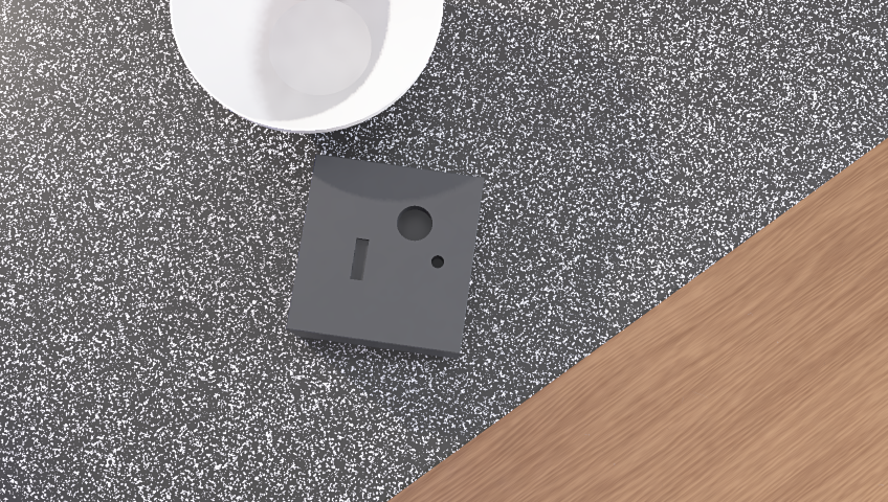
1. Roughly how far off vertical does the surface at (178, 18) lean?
Roughly 12°.
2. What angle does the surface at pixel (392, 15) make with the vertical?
Roughly 43°.
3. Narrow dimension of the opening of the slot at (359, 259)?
Roughly 0.7 cm.
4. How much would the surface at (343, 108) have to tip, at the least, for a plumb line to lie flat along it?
Roughly 41°.
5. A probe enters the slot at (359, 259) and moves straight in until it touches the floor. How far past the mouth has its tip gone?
Roughly 0.3 cm.
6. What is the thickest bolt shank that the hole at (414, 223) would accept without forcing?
Roughly 2.1 cm.
